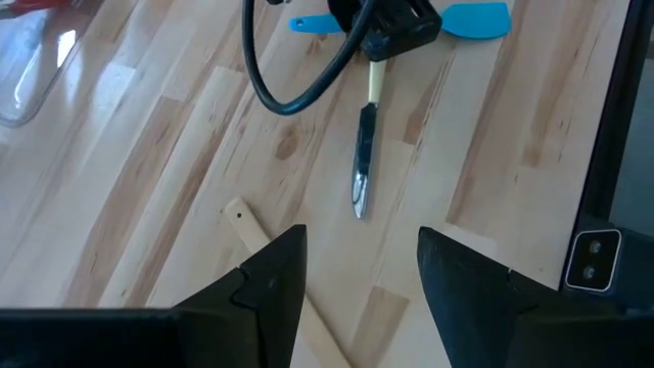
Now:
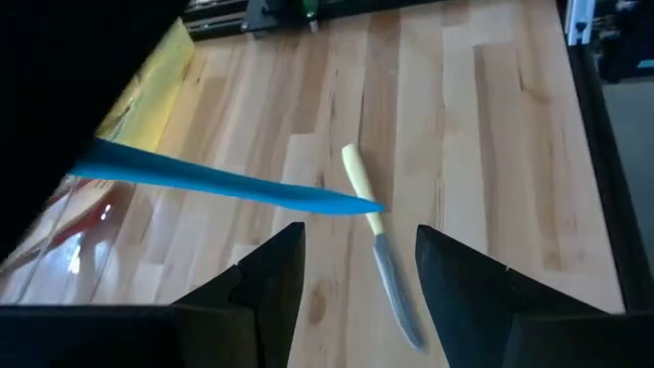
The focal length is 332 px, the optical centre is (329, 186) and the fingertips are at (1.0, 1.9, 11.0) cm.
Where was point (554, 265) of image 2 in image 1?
[532, 161]
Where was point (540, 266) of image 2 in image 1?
[519, 158]
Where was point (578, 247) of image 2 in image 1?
[561, 150]
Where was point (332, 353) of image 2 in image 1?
[292, 189]
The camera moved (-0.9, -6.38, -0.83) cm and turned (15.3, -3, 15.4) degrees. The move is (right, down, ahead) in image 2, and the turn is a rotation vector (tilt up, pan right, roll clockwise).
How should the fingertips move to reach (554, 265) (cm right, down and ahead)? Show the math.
Same point in image 1: (532, 161)
Lens distortion: small
With the camera's turn undone = (532, 161) rotated by (-15.3, 3, -15.4) degrees = (553, 192)
Disparity in y = 192 - 265 = -73 px
Pixels from centre = 192 - 186 = 6 px
Depth = (focal length * move down - pixels from centre * move ahead) / disparity = (332 * (-6.38) - 6 * (-0.83)) / (-73) = (-2118.16 - (-4.98)) / (-73) = -2113.18 / (-73) = 28.9 cm
Right of the camera: about 19.8 cm
Down from the camera: about 6.9 cm
From the fingertips = (right, down, depth) - fingertips = (19.8, 6.9, 28.9) - (1.0, 1.9, 11.0) = (18.8, 5.0, 17.9) cm
Is that point where the fingertips would close? no
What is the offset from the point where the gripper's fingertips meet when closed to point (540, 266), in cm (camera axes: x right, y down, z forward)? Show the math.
Same point in image 1: (519, 158)
Lens distortion: small
With the camera's turn undone = (519, 158) rotated by (-15.3, 3, -15.4) degrees = (538, 193)
Disparity in y = 193 - 266 = -73 px
Pixels from centre = 193 - 186 = 7 px
Depth = (focal length * move down - pixels from centre * move ahead) / disparity = (332 * (-6.38) - 7 * (-0.83)) / (-73) = (-2118.16 - (-5.81)) / (-73) = -2112.35 / (-73) = 28.9 cm
Right of the camera: about 18.6 cm
Down from the camera: about 7.0 cm
From the fingertips = (right, down, depth) - fingertips = (18.6, 7.0, 28.9) - (1.0, 1.9, 11.0) = (17.6, 5.1, 17.9) cm
Is that point where the fingertips would close? no
